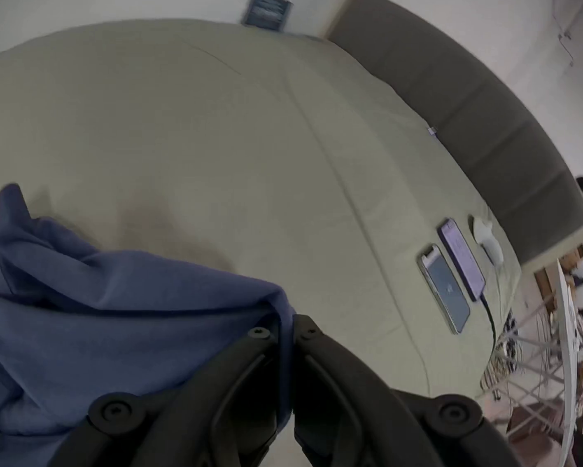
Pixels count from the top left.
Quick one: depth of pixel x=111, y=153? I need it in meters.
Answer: Roughly 0.180 meters.
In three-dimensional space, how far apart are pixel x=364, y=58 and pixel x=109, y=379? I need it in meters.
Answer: About 0.911 meters, straight-line.
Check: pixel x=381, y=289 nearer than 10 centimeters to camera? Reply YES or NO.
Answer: NO
